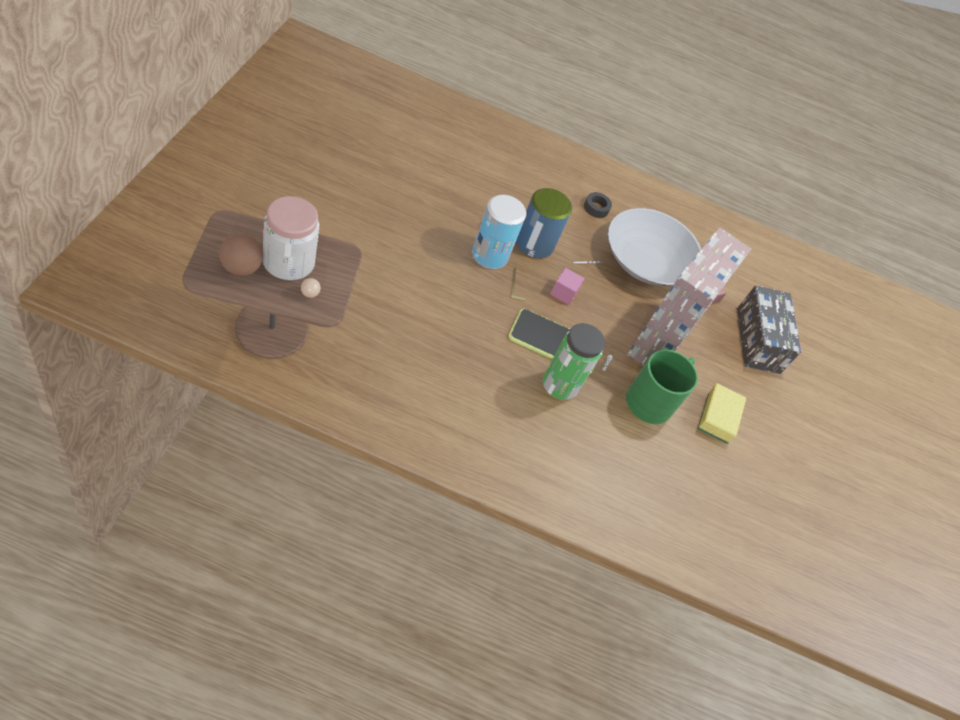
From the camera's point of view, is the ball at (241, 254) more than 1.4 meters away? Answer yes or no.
No.
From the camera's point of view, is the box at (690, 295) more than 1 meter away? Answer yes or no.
Yes.
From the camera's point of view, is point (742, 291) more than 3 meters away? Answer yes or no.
No.
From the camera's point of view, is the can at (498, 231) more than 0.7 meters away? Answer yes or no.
Yes.
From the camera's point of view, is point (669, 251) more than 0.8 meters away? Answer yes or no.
Yes.
